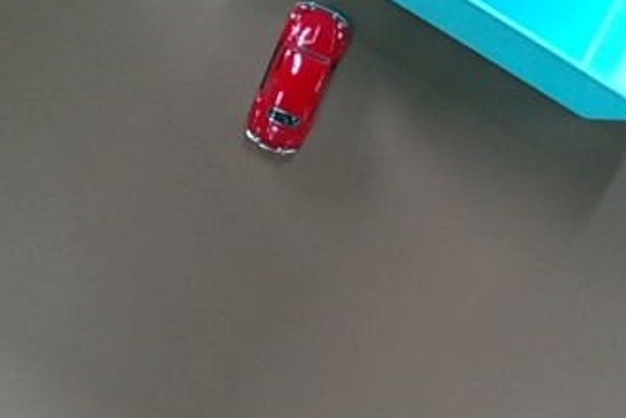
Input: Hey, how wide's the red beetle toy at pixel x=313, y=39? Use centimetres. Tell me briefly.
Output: The red beetle toy at pixel x=313, y=39 measures 4.2 cm across.
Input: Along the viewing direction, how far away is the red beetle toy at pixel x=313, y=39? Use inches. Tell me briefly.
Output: In camera coordinates, the red beetle toy at pixel x=313, y=39 has a depth of 21.1 in.
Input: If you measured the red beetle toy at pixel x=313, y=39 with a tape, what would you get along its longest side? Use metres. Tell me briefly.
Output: Measured along its longest side, the red beetle toy at pixel x=313, y=39 is about 0.113 m.
